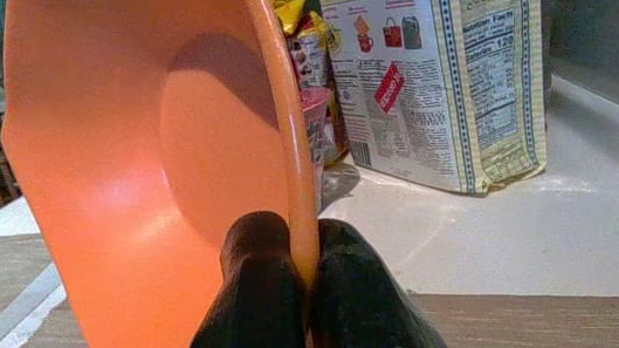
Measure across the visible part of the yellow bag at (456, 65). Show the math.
Actual size ≈ 15.1 cm
Opposite edges: (331, 65), (545, 65)
Apparent size = 545 - 331 = 214 px
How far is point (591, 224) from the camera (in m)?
0.256
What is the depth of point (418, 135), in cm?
32.9
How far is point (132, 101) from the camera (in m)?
0.216
